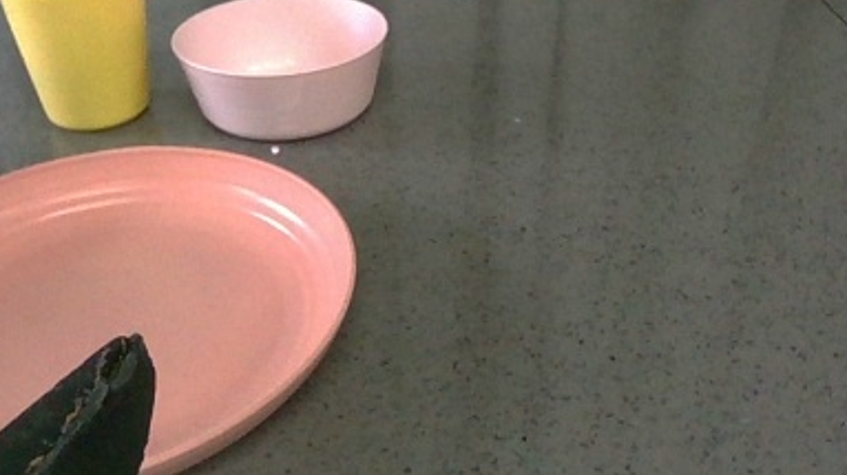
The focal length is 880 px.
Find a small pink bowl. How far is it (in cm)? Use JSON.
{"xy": [259, 51], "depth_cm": 55.9}
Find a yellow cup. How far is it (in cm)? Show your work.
Location: (71, 3)
Edge pixels: (19, 46), (145, 35)
Size in the image = √((145 − 19)² + (46 − 35)²) = 126 px
Physical size ≈ 6.5 cm
Distance = focal length × physical size ÷ size in the image = 880 × 6.5 ÷ 126 = 45.4 cm
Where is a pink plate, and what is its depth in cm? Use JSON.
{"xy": [215, 255], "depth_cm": 38.3}
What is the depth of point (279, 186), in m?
0.399
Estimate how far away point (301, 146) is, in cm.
48.1
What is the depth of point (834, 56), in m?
0.581
